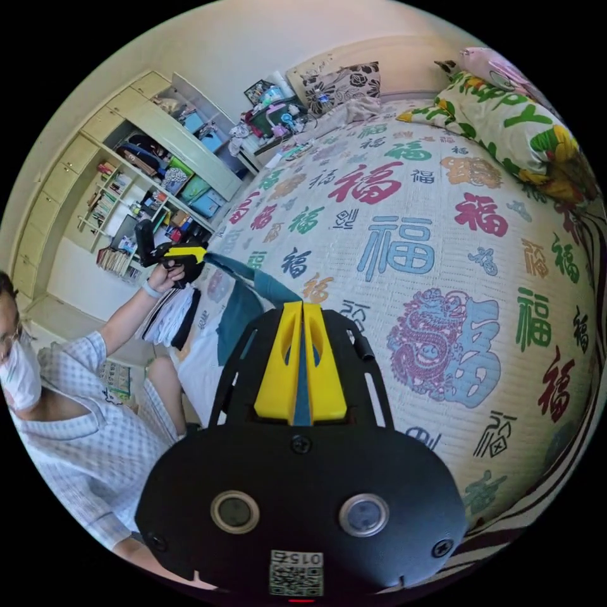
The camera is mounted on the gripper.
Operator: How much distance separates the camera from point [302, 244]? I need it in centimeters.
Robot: 38.1 centimeters.
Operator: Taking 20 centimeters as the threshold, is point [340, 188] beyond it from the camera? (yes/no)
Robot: Yes.
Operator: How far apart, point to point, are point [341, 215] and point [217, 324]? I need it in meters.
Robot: 0.415 meters.
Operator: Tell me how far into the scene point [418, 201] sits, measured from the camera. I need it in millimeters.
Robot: 271 millimeters.
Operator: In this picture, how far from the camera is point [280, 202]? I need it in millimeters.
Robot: 534 millimeters.
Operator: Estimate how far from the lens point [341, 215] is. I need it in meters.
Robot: 0.356 meters.
